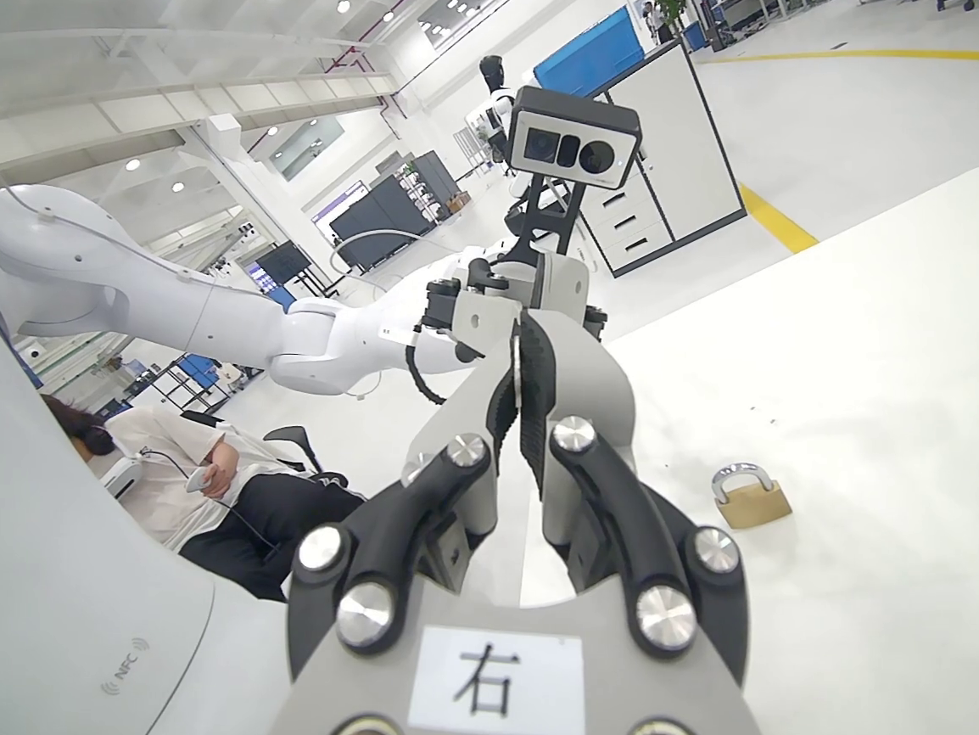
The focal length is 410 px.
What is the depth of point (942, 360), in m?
0.287
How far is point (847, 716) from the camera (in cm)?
17.7
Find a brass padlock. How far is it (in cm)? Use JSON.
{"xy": [756, 503], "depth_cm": 27.9}
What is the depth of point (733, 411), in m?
0.371
